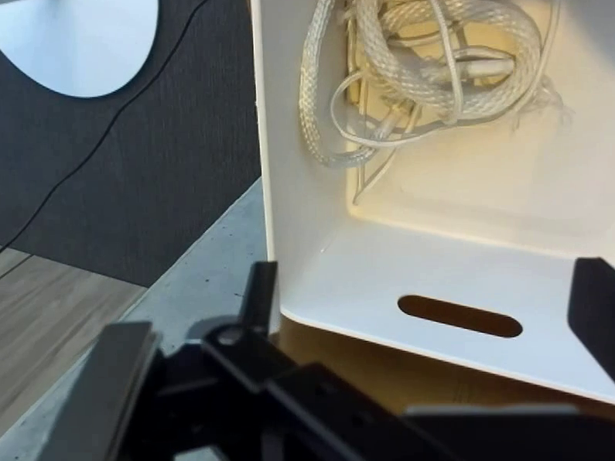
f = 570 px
Measured from the camera, the spot at pixel (x=345, y=282) is 20 inches away.
The spot at pixel (x=177, y=318) lies at roughly 32 inches from the camera.
The spot at pixel (x=85, y=236) sits deeper in the scene than the spot at pixel (x=242, y=372), by 66 inches.
The depth of the spot at pixel (x=86, y=160) exceeds that of the spot at pixel (x=287, y=194) by 47 inches.
